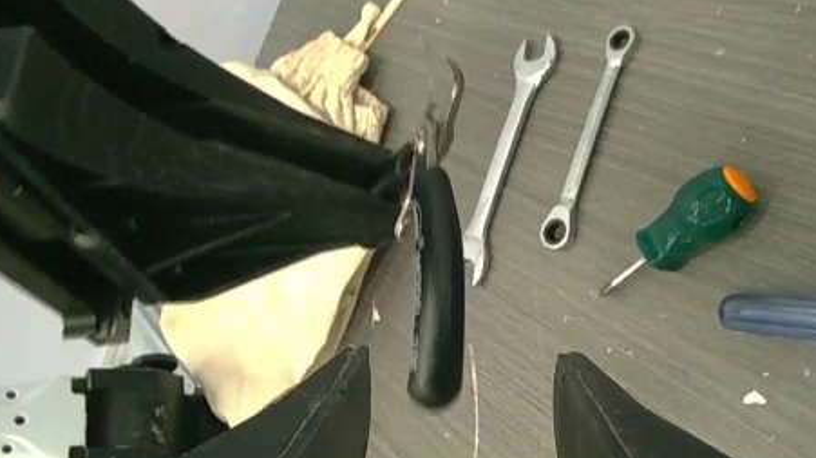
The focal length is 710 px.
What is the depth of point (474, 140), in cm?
49.0
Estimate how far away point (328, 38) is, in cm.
59.6
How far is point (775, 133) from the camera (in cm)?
35.3
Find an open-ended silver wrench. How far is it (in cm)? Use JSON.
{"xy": [558, 230], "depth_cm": 43.1}
